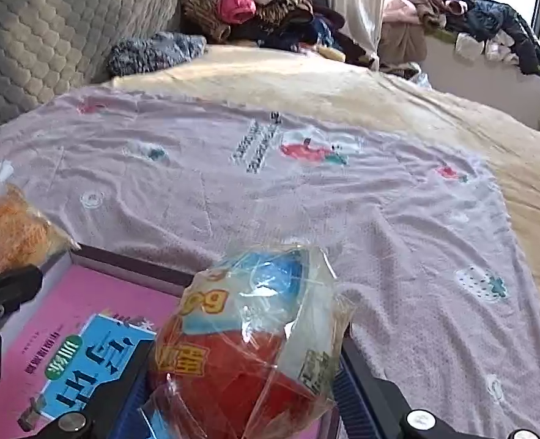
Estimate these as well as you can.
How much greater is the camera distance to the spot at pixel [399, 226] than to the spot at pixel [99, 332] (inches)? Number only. 6.6
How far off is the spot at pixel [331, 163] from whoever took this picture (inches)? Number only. 24.1
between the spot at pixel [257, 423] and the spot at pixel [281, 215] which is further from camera spot at pixel [281, 215]
